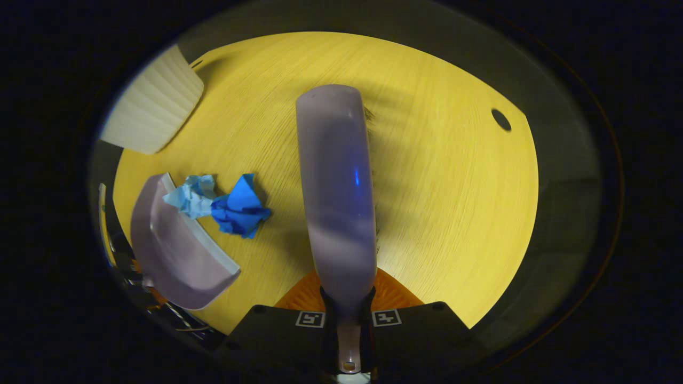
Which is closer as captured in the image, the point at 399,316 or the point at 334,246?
the point at 399,316

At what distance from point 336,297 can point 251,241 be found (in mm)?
96

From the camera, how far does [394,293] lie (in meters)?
0.090

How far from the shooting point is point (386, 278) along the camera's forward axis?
4.20 inches

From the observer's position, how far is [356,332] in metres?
0.099

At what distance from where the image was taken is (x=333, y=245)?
0.290ft

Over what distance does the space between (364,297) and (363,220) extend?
0.191ft

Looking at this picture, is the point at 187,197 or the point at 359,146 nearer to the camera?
the point at 359,146

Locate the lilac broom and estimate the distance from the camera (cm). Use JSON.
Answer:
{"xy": [336, 192], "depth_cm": 8.2}

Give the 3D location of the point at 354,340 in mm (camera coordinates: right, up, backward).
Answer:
(13, -117, -100)

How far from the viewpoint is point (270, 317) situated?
6.4 centimetres

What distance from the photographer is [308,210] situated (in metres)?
0.091

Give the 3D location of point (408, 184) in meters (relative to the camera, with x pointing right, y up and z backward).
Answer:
(0.056, 0.022, -0.130)

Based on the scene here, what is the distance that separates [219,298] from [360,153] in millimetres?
247

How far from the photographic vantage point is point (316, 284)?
0.103 m

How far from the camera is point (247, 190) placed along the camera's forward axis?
0.125 metres

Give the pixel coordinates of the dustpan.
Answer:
(171,245)

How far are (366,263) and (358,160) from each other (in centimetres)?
6.2

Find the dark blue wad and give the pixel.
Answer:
(240,208)

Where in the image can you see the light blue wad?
(195,194)

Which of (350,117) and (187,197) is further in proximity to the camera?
(187,197)
